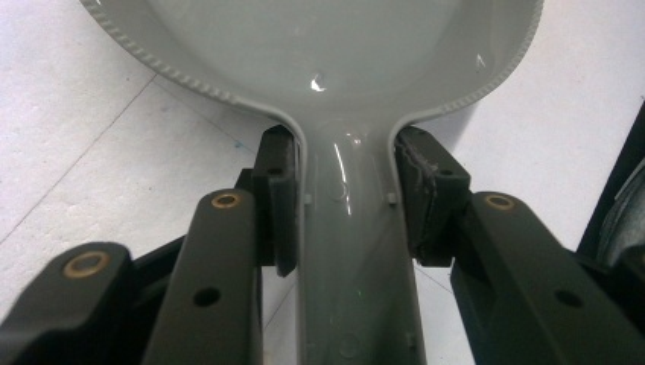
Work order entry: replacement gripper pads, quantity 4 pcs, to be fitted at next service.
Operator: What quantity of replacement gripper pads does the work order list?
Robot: 4 pcs
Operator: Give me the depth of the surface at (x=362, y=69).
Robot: 13.9 centimeters
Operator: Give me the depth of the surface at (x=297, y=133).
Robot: 10.2 centimeters
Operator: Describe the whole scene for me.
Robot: Two black gripper fingers are closed on either side of the handle of a shiny grey plastic object, which widens into a broad, shallow part with a ridged rim at the top. Beneath it is a pale, whitish surface with thin dark lines. Something dark and grey is partly visible at the right edge.
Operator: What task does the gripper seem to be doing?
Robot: It seems to be gripping a grey plastic object by its handle.
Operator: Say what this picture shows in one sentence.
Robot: A close view of a black two-fingered gripper holding a glossy grey plastic item with a wide, rounded end above a whitish surface.
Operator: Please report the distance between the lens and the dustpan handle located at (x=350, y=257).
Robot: 9.3 centimeters
